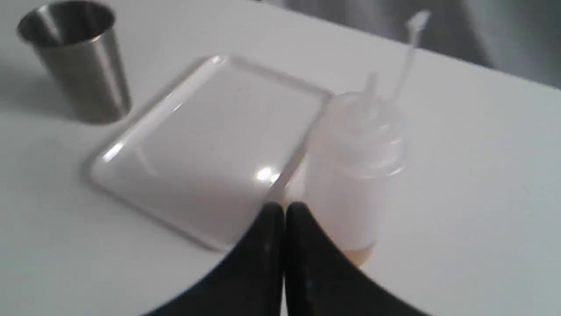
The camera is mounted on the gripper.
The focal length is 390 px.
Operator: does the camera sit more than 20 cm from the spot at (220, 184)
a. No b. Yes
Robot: b.
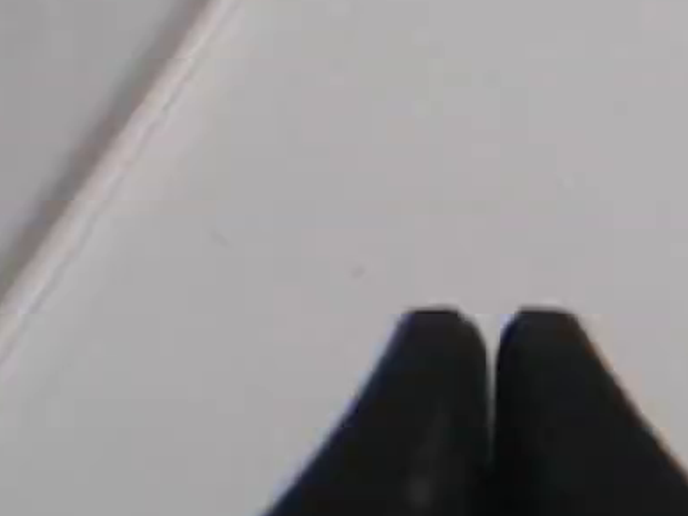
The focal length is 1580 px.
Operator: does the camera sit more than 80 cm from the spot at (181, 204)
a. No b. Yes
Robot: a.
